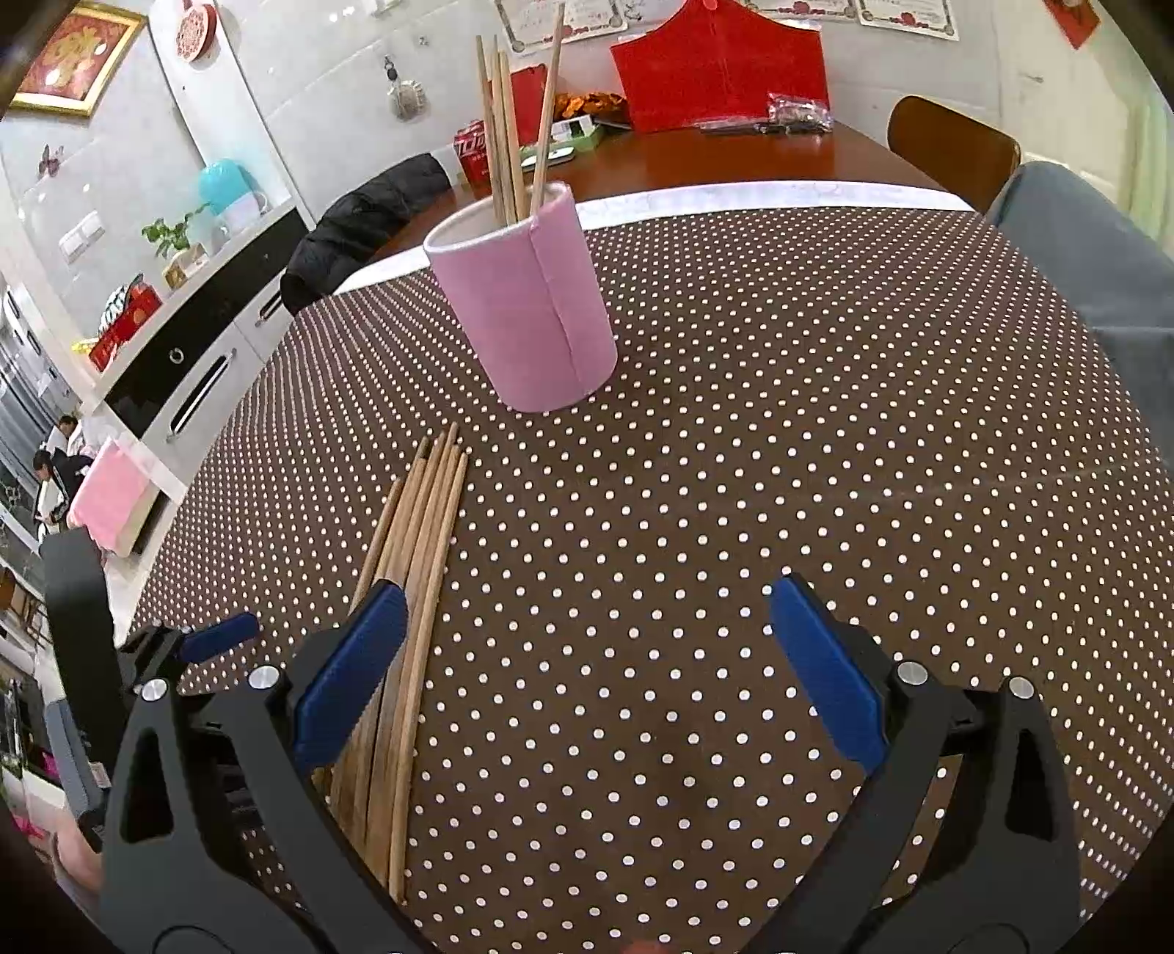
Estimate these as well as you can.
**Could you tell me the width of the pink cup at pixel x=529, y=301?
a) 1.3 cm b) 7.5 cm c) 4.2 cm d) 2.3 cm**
b

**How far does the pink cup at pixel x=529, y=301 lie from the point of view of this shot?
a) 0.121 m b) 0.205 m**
b

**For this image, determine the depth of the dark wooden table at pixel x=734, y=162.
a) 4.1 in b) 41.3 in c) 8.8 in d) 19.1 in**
d

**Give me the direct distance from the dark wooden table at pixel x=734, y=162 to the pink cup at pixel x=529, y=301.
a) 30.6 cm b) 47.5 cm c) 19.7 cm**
b

